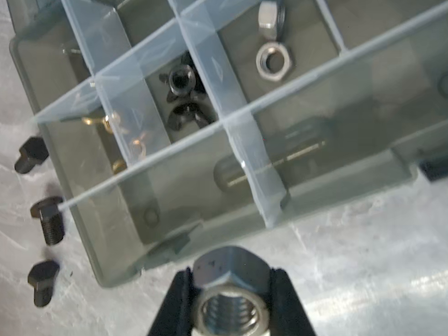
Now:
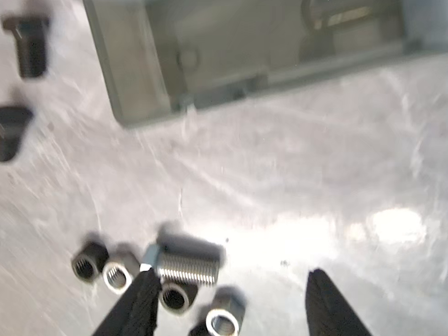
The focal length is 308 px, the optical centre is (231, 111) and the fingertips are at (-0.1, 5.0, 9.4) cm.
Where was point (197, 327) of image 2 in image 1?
out of view
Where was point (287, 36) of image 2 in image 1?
[209, 196]
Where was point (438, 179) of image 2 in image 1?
[337, 290]
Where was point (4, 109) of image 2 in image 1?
[39, 266]
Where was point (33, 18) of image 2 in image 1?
[51, 199]
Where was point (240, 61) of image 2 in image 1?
[184, 217]
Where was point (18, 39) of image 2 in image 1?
[42, 221]
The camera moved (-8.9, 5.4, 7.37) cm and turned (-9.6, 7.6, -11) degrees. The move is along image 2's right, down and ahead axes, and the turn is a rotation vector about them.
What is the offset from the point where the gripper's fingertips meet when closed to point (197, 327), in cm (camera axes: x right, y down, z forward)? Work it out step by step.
Same point in image 1: out of view, so can't triangulate
Depth by eye ≈ 21.4 cm
Right of the camera ≈ -2.4 cm
Down from the camera ≈ 14.1 cm
Offset = (right, down, depth) − fingertips = (-2.4, 14.1, 21.4) − (-0.1, 5.0, 9.4) = (-2.3, 9.1, 12.0) cm
If I closed now, would that point be between the fingertips? no
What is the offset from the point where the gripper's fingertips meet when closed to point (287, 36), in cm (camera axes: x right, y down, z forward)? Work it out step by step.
Same point in image 1: (209, 196)
Lens distortion: small
With the camera's turn undone = (209, 196) rotated by (9.6, -7.6, 11) degrees = (158, 134)
Shift in x = 158 − 287 = -129 px
Pixels from centre = 158 − 231 = -73 px
Depth = (focal length × move right − pixels from centre × move ahead) ÷ shift = (308 × (-8.9) − (-73) × 7.37) ÷ (-129) = (-2741.2 − (-538.01)) ÷ (-129) = -2203.19 ÷ (-129) = 17.1 cm
Right of the camera ≈ 3.1 cm
Down from the camera ≈ -3.9 cm
Offset = (right, down, depth) − fingertips = (3.1, -3.9, 17.1) − (-0.1, 5.0, 9.4) = (3.2, -8.9, 7.7) cm
If I closed now, would that point be between the fingertips? no
